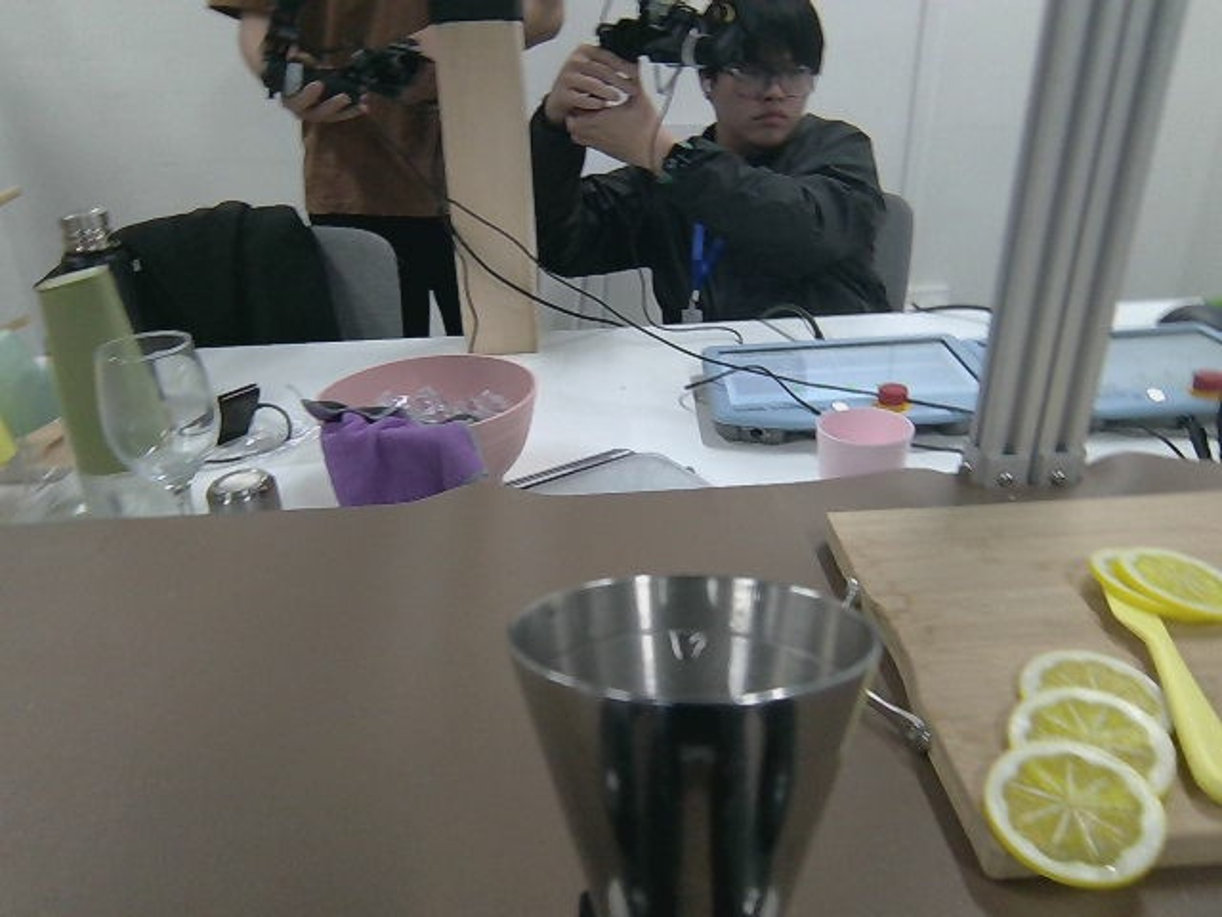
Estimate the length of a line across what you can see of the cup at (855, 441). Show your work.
True size: about 7.7 cm
Endpoints: (818, 445), (913, 435)
Apparent size = sqrt((913 - 818)^2 + (445 - 435)^2) = 96 px
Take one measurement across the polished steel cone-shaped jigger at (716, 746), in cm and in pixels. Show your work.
True size: about 3.5 cm
Endpoints: (543, 746), (841, 746)
Apparent size = 841 - 543 = 298 px
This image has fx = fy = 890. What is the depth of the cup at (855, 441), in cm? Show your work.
Distance from the camera = focal length * true size / apparent size = 890 * 7.7 / 96 = 71.4 cm
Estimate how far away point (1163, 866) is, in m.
0.314
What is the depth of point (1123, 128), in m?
0.463
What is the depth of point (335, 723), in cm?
40.6
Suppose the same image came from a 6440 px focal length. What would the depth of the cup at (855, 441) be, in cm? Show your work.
Distance from the camera = focal length * true size / apparent size = 6440 * 7.7 / 96 = 516.5 cm
